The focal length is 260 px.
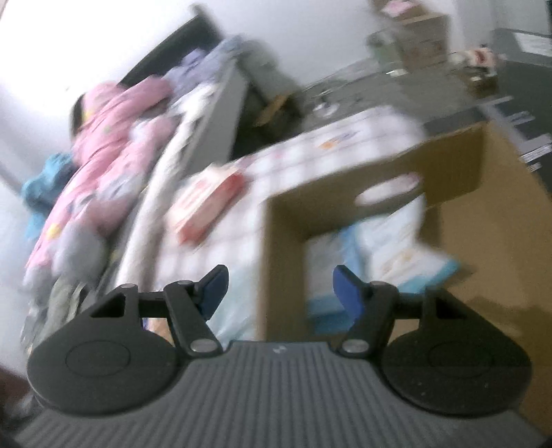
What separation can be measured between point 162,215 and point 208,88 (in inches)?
30.94

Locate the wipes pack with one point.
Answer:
(210, 203)

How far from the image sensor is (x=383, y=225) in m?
0.308

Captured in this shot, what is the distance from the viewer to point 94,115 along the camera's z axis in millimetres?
1244

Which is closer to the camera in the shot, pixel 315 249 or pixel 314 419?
pixel 314 419

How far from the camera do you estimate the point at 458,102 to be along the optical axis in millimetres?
936

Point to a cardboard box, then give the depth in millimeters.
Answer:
(483, 241), 245 millimeters

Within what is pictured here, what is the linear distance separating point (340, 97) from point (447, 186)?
1.332 meters

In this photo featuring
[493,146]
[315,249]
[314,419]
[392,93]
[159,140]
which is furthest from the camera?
[392,93]

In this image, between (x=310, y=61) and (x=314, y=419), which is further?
(x=310, y=61)

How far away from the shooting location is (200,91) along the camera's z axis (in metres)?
1.169

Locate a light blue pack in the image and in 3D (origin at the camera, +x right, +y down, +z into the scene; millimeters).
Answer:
(390, 251), at (129, 48, 284)

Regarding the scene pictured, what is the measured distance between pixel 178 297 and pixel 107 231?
0.816 meters

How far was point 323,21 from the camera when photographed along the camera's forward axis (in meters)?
1.304

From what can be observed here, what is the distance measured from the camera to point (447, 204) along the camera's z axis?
0.300 m

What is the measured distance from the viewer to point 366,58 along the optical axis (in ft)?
4.830

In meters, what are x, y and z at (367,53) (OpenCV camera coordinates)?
(0.589, -1.075, 1.441)

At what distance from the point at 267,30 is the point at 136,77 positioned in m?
1.067

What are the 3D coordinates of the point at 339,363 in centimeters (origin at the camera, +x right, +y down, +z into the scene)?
(1.3, 3.5, 5.1)

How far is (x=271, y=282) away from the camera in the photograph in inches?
10.37
